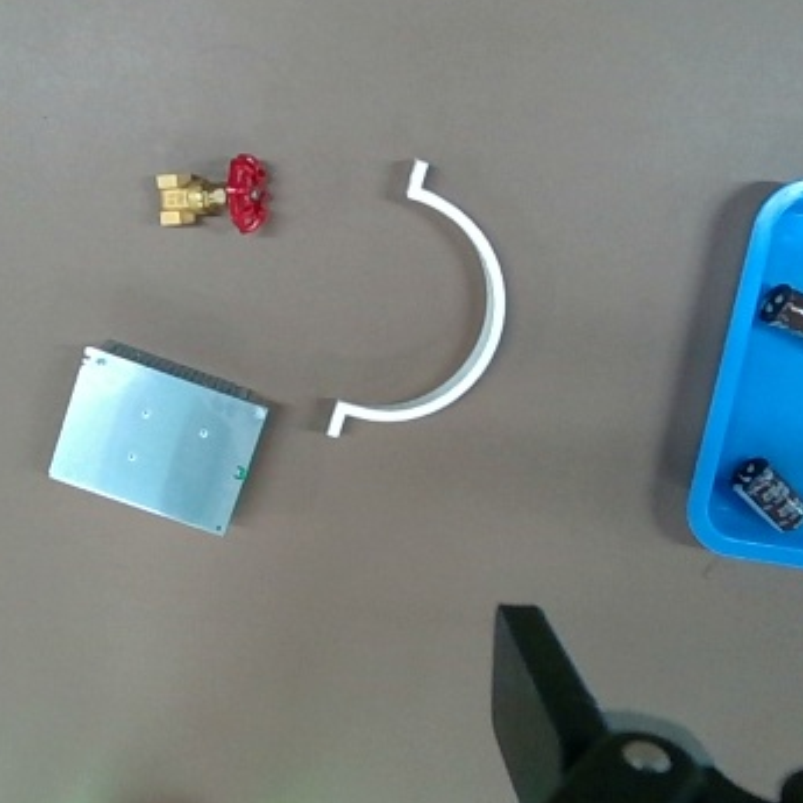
The Euclidean distance from the gripper fingertips to the red handwheel is 17.5 inches.
